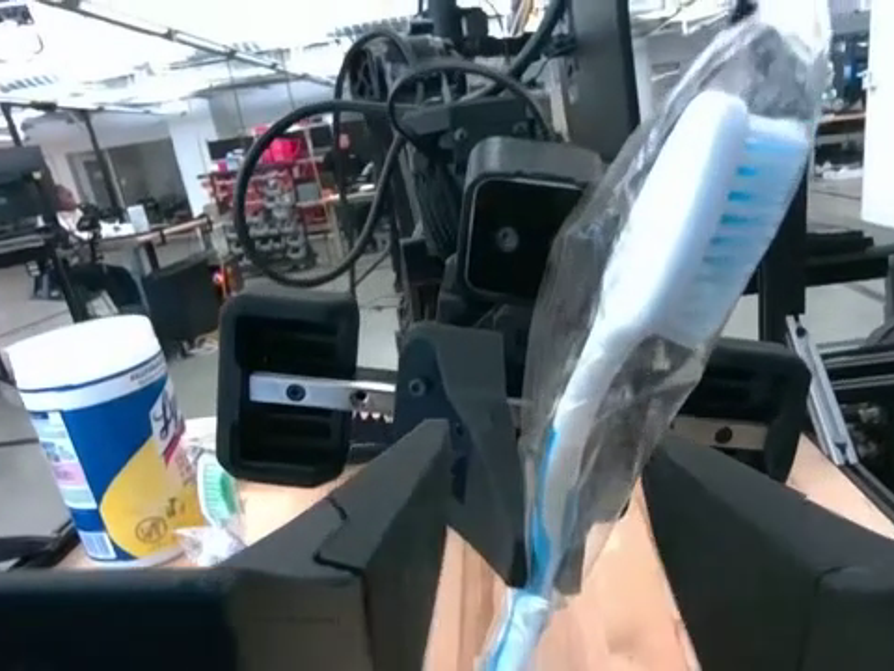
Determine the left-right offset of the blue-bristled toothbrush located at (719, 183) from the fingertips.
Right by 0.8 in.

